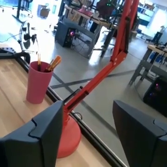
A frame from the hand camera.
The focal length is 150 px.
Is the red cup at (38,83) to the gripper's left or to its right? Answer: Left.
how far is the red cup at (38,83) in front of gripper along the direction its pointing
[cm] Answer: Approximately 33.9 centimetres.
